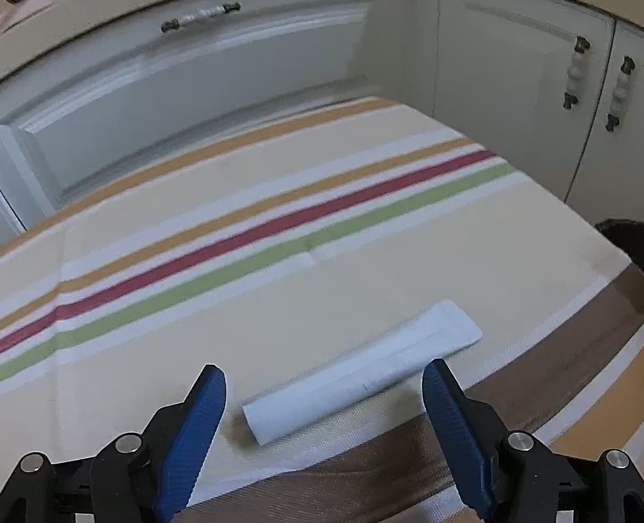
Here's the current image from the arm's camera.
Input: Report the depth value at the white paper wrapper at x=362, y=373. Round it. Write numbers in words.
Output: twelve centimetres
Input: Please identify which of the striped tablecloth at x=201, y=250 and point x=335, y=482 is nearest the camera.
Output: point x=335, y=482
Input: Is point x=354, y=407 farther from the camera than point x=56, y=99?
Output: no
Input: How much distance separates the camera from point x=435, y=416? Round it. Write numbers in words.
Output: ten centimetres
